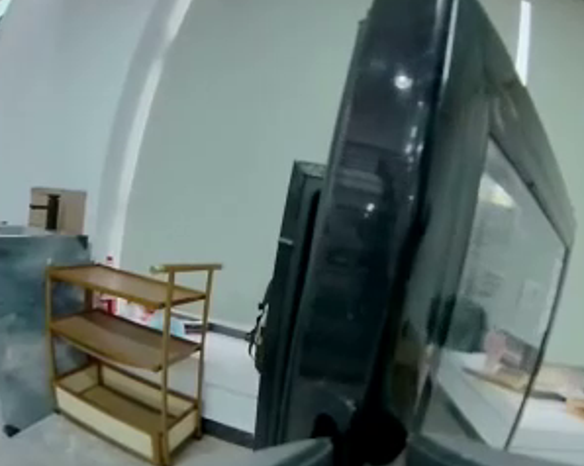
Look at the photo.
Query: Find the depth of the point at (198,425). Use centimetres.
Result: Estimated at 120.3 centimetres.
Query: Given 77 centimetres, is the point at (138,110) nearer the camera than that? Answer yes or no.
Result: no
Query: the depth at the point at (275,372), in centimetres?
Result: It's about 39.1 centimetres away.
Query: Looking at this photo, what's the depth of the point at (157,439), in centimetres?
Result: It's 99.1 centimetres away.
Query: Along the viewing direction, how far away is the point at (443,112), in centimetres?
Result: Depth: 10.0 centimetres.
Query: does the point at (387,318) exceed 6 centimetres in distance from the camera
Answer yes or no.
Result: yes
